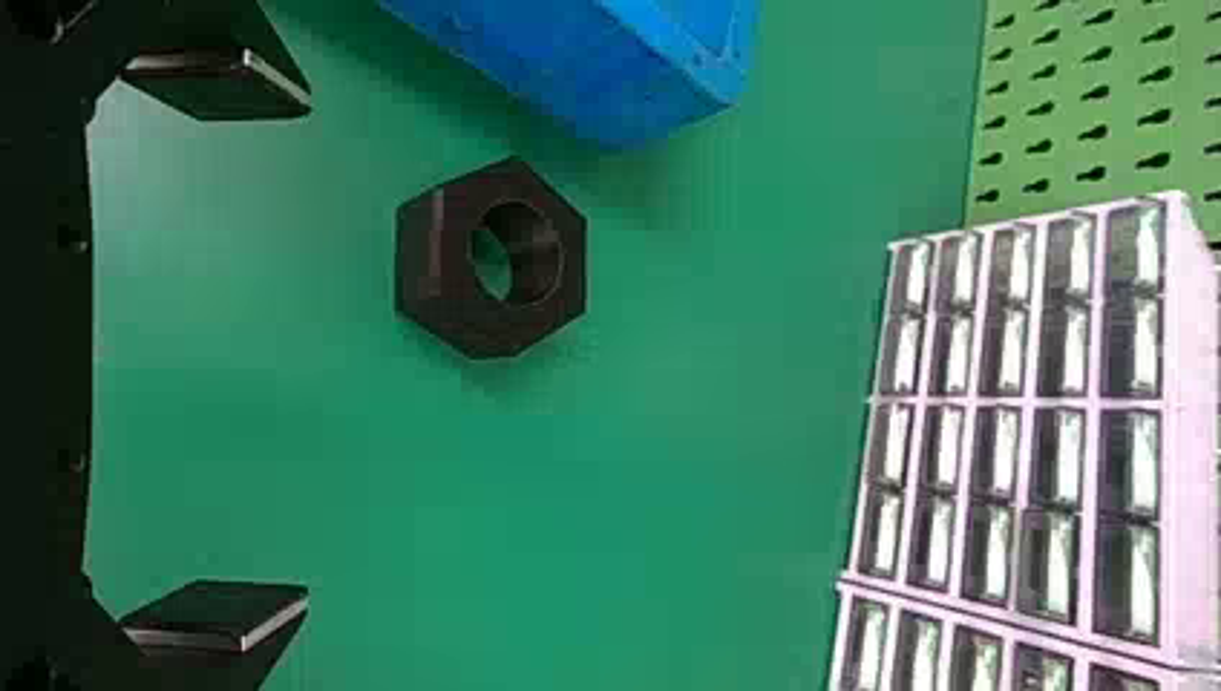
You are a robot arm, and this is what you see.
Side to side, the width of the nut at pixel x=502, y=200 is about 3.5 inches.
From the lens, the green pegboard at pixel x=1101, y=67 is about 26.3 inches away.
